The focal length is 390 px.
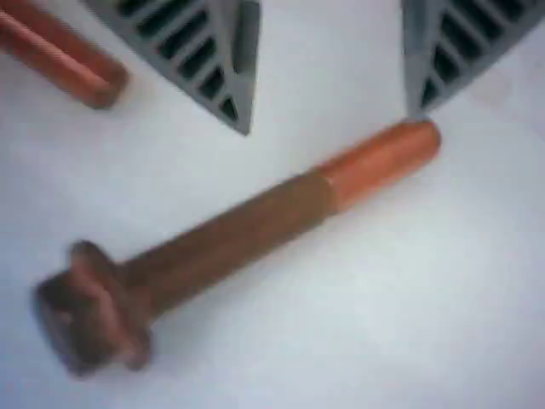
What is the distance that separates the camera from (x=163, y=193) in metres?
0.165

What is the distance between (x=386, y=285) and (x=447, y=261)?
2.5cm

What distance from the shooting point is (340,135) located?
0.464 ft

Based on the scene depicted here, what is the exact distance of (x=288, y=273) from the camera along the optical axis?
0.166 meters

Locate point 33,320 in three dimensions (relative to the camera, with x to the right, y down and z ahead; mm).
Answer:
(-114, 60, 193)

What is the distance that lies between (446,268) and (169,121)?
0.405 ft

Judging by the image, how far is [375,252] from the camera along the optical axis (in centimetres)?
15.6

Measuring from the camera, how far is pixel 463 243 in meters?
0.148

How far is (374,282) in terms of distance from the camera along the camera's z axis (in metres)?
0.161

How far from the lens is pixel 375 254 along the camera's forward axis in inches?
6.15

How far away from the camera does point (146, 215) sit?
16.9cm

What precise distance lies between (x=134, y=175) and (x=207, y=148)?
0.035m

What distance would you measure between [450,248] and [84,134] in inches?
6.00

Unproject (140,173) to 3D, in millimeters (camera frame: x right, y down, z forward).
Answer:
(-52, -11, 163)
